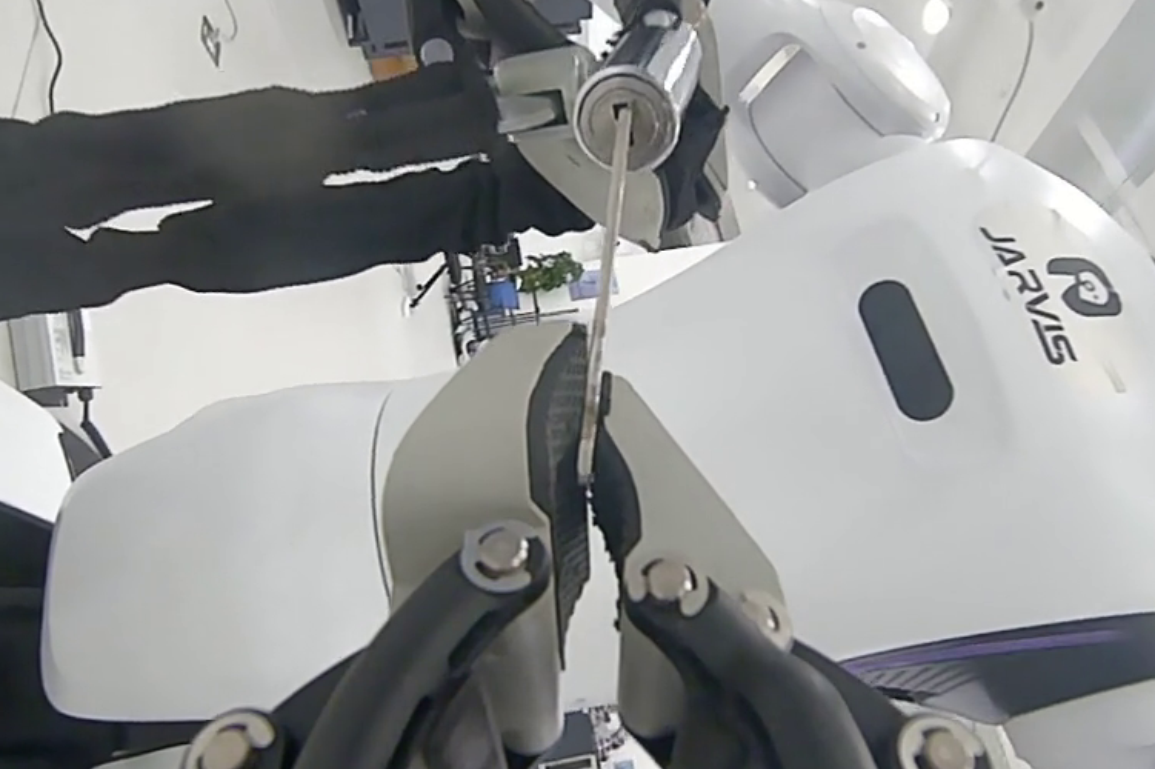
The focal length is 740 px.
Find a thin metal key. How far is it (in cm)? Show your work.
Position in the image: (619, 157)
Edges: (582, 483), (624, 108)
Size in pixels = √((624 - 582)² + (483 - 108)²) = 377 px
Actual size ≈ 6.5 cm
Distance from the camera = focal length · actual size / size in pixels = 740 · 6.5 / 377 = 12.8 cm
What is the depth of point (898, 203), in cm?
34.7
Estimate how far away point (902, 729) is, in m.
0.072
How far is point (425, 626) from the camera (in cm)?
8.0
